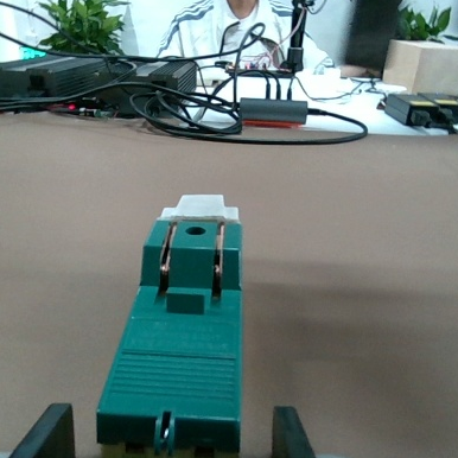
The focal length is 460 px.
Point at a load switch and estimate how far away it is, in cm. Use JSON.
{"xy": [173, 363], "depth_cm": 15.3}
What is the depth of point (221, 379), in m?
0.147
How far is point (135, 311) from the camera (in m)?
0.177
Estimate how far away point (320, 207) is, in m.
0.361
